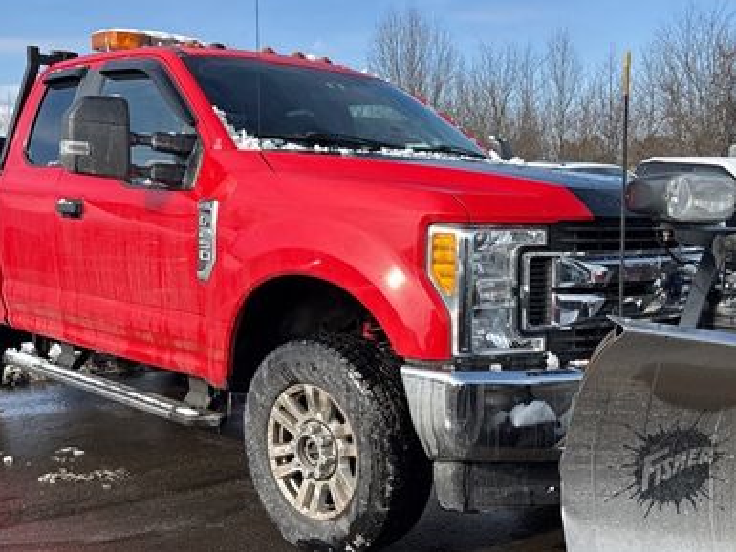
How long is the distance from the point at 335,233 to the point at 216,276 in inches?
31.3

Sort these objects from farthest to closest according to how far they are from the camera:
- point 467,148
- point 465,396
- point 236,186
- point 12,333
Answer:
point 12,333, point 467,148, point 236,186, point 465,396

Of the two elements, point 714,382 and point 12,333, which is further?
point 12,333

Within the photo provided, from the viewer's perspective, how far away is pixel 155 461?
19.3 feet

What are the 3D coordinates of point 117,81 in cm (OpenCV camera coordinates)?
(-127, -99, 549)

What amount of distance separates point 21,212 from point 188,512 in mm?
2083

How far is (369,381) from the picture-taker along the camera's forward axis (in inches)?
148

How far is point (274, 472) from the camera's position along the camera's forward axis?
4151mm

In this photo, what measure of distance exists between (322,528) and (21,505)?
190cm

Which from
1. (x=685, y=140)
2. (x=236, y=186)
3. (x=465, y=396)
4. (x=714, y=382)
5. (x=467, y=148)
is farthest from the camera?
(x=685, y=140)

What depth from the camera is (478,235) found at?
3538 mm

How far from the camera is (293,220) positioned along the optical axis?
402 cm

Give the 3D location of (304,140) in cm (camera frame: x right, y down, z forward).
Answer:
(-28, -60, 469)

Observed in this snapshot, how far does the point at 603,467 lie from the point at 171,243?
7.87 feet

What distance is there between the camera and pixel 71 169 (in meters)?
4.85

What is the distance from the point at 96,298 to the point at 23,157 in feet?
4.21

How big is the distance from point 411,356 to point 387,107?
7.18ft

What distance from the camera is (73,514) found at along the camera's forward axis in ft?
16.2

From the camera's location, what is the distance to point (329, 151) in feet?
14.8

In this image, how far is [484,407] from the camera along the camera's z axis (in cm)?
342

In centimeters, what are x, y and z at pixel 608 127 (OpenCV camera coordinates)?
(535, -331, 2293)

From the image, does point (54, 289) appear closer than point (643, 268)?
No

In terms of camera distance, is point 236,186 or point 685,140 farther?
point 685,140
